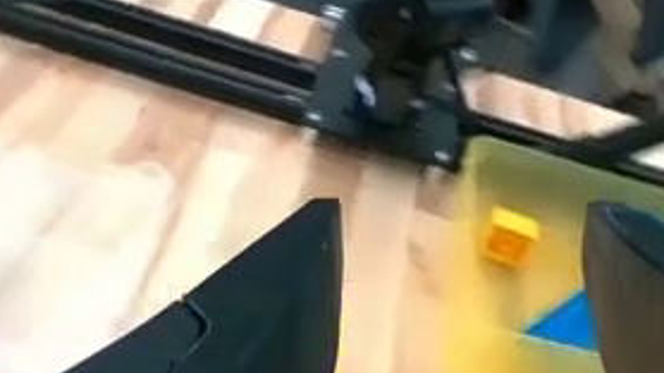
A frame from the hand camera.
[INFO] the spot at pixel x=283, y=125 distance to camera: 63.5cm
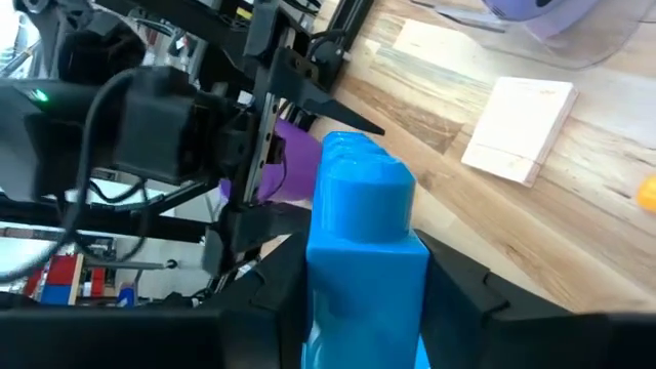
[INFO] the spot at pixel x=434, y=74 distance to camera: 41.6cm
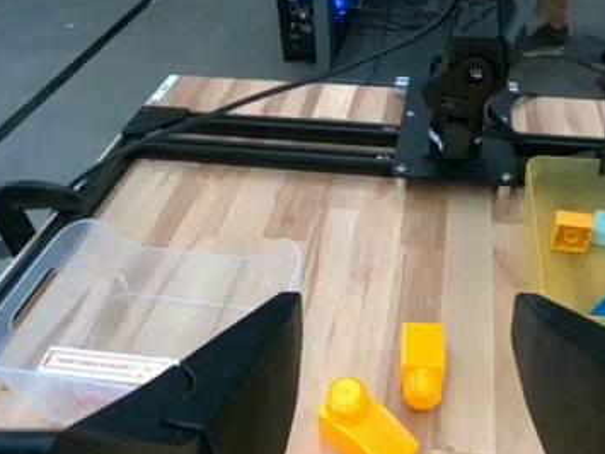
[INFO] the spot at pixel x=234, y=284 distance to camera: 50.2cm
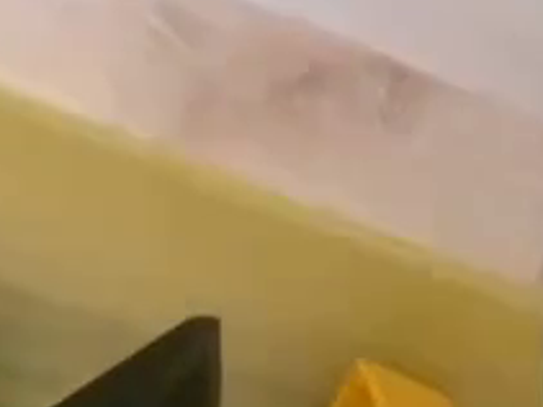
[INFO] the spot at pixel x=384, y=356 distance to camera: 17.1cm
